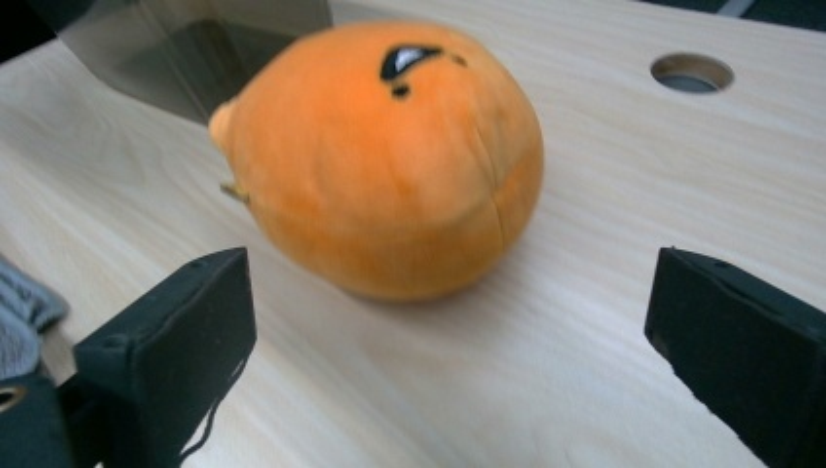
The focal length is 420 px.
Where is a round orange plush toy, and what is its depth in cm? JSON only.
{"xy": [376, 135], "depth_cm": 13.9}
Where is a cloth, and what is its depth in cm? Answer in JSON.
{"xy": [32, 307], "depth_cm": 21.3}
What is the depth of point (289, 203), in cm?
15.2
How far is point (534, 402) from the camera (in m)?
0.17
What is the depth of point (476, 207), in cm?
14.9
